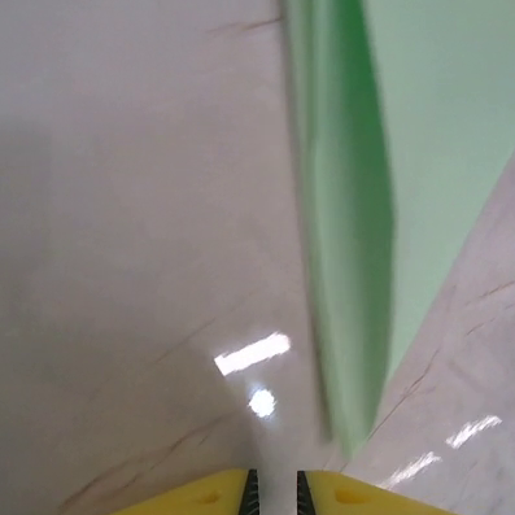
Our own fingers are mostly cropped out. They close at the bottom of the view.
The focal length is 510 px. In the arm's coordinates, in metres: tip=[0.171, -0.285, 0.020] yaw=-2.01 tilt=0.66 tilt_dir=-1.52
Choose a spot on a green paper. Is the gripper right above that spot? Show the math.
Green paper: at (423, 83)
Where the gripper would land: (261, 483)
Offset right in the picture: about 0.038 m
Offset up in the picture: about 0.077 m
Picture right, in the arm's axes = (cos(yaw), sin(yaw)) = (cos(-2.01), sin(-2.01)) = (-0.425, -0.905)
Picture up, in the arm's axes = (-sin(yaw), cos(yaw)) = (0.905, -0.425)
Move = offset right * picture right + offset up * picture up = 0.038 * (-0.425, -0.905) + 0.077 * (0.905, -0.425) = (0.054, -0.067) m
Target = tip + move = (0.171, -0.285) + (0.054, -0.067) = (0.225, -0.352) m
Distance to move = sqrt(0.054^2 + (-0.067)^2) = 0.086 m
Lined up (within 0.02 m)? 0.086 >= 0.02, so no
